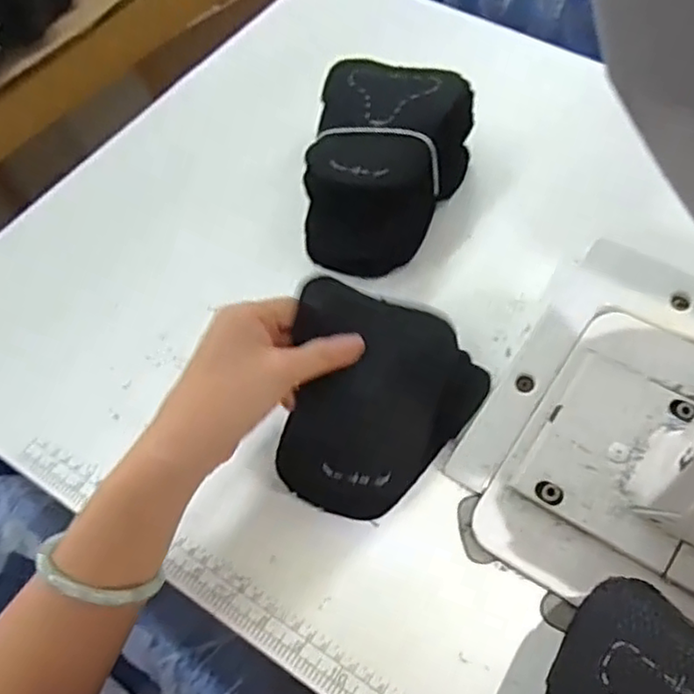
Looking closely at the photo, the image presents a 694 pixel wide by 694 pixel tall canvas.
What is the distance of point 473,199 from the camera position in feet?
1.684

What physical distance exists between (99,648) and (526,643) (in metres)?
0.234

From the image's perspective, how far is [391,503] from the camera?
39.7cm

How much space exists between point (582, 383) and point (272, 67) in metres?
0.393

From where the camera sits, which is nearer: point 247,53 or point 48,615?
point 48,615

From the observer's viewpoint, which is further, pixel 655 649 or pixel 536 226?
pixel 536 226

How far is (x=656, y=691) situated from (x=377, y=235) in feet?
1.075

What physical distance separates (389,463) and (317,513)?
0.053 m

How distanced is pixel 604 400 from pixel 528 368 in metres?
0.054

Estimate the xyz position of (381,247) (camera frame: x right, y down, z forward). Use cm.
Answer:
(2.8, -6.7, 47.0)

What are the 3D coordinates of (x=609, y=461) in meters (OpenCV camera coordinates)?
(0.155, 0.068, 0.362)

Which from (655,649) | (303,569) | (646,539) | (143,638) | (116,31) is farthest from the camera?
(116,31)

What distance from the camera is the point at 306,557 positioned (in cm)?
39.0

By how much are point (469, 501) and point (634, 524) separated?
0.323 ft

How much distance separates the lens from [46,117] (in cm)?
71.0

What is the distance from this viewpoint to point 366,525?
393mm

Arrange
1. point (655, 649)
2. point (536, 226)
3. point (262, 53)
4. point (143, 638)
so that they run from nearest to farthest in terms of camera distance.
point (655, 649) < point (536, 226) < point (143, 638) < point (262, 53)

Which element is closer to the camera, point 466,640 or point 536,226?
point 466,640

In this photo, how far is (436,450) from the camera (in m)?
0.407

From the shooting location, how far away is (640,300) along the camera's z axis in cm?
41.0

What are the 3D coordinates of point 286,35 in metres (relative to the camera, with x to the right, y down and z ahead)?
(-0.045, -0.267, 0.625)

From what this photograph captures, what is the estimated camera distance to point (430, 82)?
501mm

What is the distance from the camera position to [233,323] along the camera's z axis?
0.375 metres
